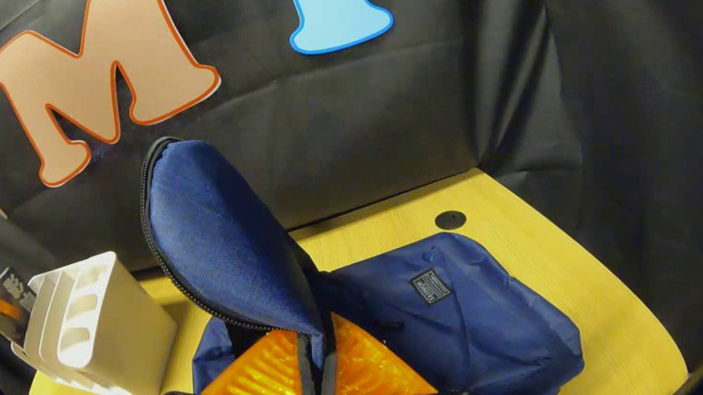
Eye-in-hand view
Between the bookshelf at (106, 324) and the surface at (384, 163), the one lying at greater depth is the surface at (384, 163).
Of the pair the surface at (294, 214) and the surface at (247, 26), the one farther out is the surface at (294, 214).
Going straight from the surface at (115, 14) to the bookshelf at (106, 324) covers 52 centimetres.
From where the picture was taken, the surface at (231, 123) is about 45 centimetres away.
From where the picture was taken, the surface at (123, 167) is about 41 centimetres away.
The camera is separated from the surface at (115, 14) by 27 centimetres.
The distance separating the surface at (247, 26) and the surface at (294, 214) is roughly 39 centimetres.
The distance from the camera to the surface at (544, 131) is 57 centimetres.
